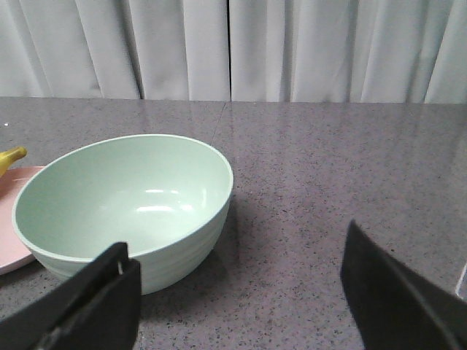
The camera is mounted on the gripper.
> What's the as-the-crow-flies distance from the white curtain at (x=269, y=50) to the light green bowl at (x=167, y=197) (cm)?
around 40.6cm
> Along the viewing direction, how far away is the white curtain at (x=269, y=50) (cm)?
around 70.3cm
